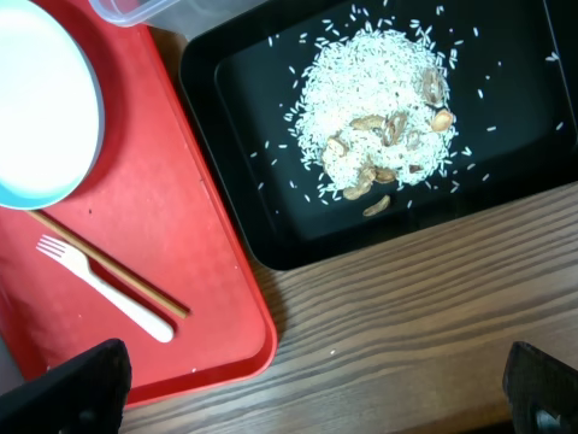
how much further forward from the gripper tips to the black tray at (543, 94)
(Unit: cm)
22.2
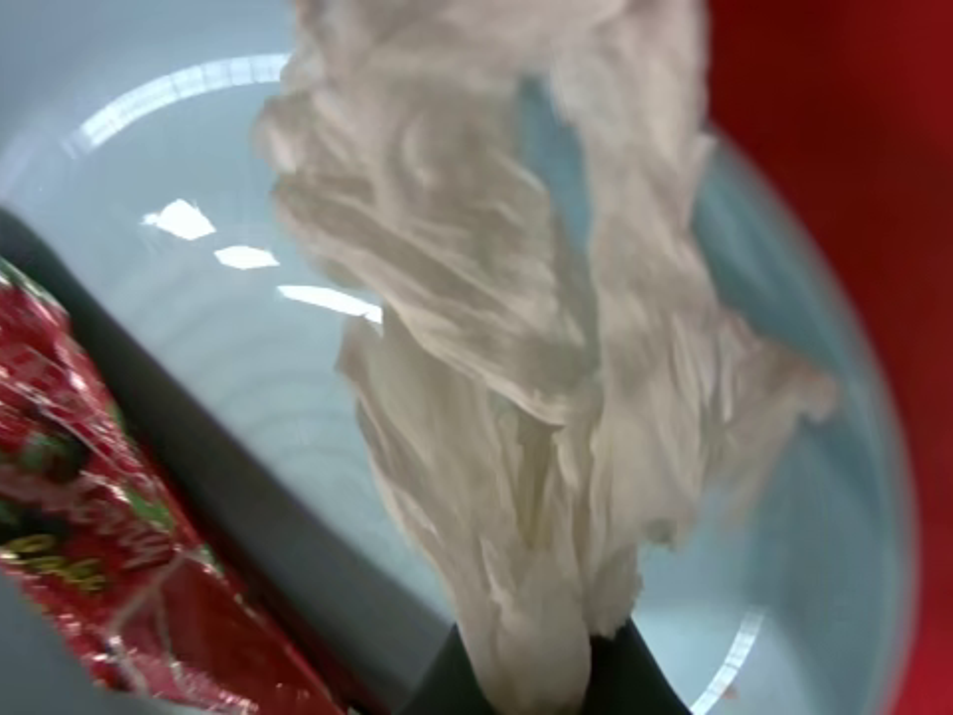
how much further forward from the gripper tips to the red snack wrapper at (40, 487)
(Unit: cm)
2.7
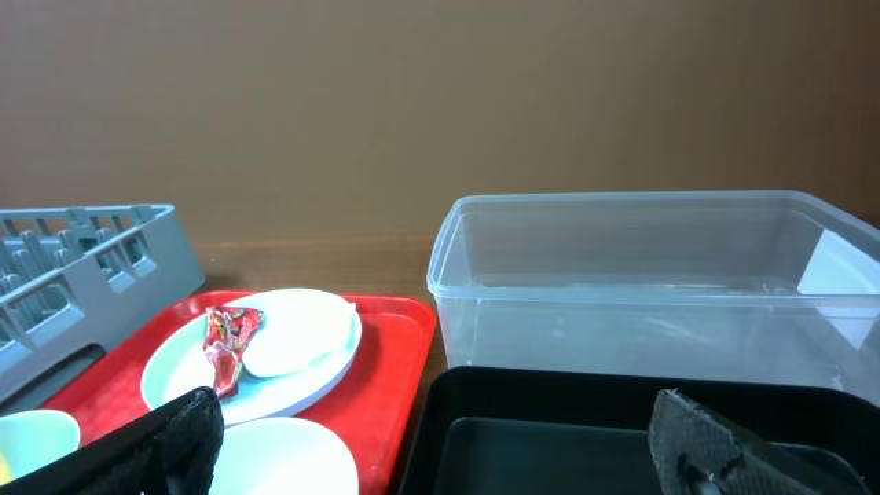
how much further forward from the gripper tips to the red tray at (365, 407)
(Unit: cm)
18.9
